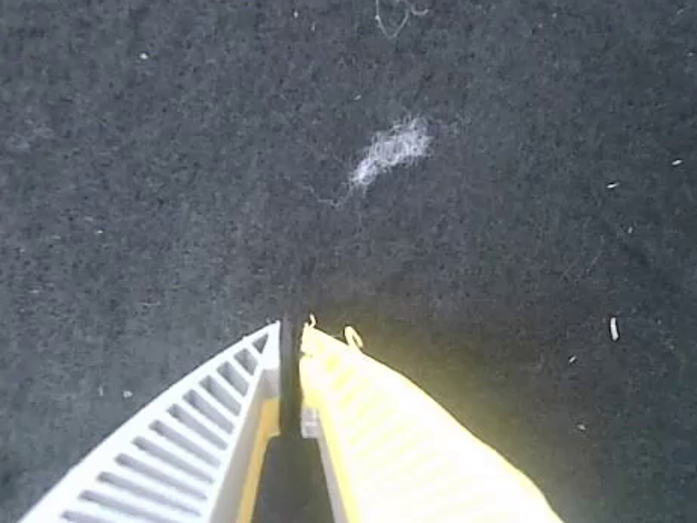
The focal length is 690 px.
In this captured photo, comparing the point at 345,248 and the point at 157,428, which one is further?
the point at 345,248

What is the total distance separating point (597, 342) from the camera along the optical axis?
137 mm

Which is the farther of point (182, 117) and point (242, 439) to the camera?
point (182, 117)

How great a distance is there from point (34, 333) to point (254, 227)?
4.7 centimetres

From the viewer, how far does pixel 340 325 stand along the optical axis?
135 millimetres

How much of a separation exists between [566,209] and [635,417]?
43mm

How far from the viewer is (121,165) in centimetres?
13.7

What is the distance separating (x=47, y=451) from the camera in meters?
0.132

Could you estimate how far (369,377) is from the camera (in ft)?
0.359

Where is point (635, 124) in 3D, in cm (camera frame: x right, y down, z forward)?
(5.9, -2.8, 13.9)

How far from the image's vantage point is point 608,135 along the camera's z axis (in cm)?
13.9

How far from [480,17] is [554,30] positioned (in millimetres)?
15

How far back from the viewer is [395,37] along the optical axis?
13.9 cm

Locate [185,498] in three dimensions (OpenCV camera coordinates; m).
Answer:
(-0.020, 0.029, 0.085)

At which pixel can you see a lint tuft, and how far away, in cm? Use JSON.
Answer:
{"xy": [390, 151], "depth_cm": 13.7}

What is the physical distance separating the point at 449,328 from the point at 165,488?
2.65 inches

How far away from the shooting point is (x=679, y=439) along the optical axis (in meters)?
0.136
